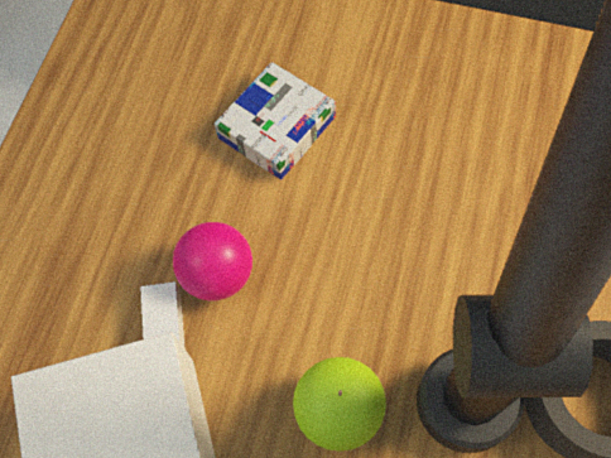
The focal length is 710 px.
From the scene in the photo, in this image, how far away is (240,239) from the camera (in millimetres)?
590

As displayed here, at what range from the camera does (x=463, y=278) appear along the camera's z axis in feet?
2.050

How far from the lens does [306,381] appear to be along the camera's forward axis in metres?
0.535

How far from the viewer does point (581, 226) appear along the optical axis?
28.6 centimetres

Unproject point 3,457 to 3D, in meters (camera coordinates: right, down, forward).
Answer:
(-0.244, 0.185, 0.572)

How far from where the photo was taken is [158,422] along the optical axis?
0.493 metres

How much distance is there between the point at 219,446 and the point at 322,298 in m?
0.152

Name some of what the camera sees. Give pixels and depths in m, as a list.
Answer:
- box (275, 120): 0.666 m
- ball (212, 261): 0.570 m
- block (162, 311): 0.596 m

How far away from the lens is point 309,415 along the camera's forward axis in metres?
0.523

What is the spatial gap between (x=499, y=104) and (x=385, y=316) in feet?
0.808

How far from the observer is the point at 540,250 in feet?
1.026

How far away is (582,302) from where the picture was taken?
0.333m

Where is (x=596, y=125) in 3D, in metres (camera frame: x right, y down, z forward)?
(0.101, -0.036, 0.250)
